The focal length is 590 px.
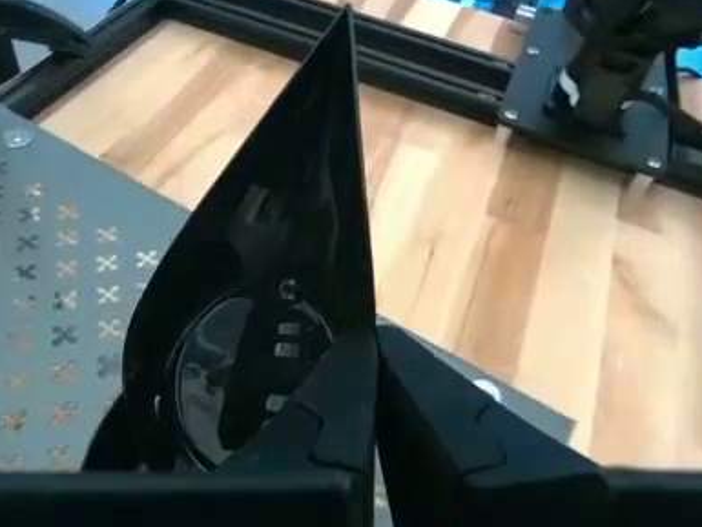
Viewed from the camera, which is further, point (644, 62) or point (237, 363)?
point (644, 62)

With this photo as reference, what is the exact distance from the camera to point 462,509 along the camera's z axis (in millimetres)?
61

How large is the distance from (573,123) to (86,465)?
0.42 m

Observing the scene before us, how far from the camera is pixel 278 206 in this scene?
0.11 meters

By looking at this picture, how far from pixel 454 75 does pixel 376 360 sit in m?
0.45

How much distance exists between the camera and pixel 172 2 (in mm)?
505

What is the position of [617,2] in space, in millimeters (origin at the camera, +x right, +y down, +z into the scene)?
(169, -166, 380)

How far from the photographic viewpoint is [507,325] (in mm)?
348

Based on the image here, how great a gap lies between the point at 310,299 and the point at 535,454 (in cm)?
5.8

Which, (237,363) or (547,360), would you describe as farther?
(547,360)

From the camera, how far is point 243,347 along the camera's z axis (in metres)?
0.12

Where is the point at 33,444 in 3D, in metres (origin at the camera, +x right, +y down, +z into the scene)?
(-0.073, 0.041, 0.132)

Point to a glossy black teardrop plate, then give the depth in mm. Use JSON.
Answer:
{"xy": [265, 287], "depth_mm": 116}

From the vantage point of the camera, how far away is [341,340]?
9.9 cm

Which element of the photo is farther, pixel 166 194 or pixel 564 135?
pixel 564 135

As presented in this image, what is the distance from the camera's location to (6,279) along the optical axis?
0.519ft

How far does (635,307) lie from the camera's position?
371 mm

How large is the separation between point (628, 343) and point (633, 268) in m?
0.06
